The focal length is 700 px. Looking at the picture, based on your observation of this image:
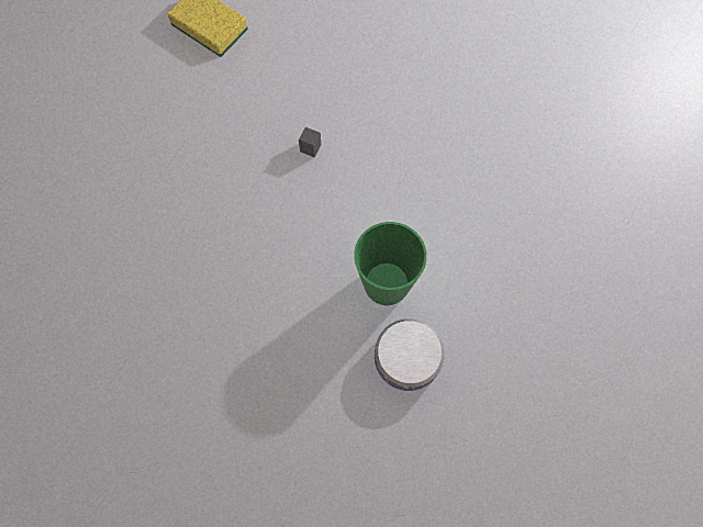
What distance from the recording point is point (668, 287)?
0.91m

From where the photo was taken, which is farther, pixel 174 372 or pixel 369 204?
pixel 369 204

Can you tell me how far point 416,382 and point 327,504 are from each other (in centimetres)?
17.7

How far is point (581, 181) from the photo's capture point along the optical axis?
0.96 metres

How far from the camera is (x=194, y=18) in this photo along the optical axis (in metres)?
1.03

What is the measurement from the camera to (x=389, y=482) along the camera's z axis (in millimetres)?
828

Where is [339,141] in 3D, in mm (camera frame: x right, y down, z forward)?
(-16, -173, 985)

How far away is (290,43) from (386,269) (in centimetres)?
38.5

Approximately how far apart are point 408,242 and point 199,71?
0.43 meters

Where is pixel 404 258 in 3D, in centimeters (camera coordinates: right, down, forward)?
(6.8, -0.6, 88.6)

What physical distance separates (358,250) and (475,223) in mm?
200

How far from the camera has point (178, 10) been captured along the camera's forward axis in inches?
40.60

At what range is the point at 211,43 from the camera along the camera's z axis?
3.325 feet

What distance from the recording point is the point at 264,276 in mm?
917

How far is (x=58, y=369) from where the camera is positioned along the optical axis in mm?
877

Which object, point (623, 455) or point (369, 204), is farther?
point (369, 204)

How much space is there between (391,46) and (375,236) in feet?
1.15

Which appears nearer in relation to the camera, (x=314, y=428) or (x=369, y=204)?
(x=314, y=428)

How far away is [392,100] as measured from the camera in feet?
3.31

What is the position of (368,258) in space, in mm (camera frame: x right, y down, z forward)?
(22, -6, 880)

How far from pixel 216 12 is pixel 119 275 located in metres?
0.41
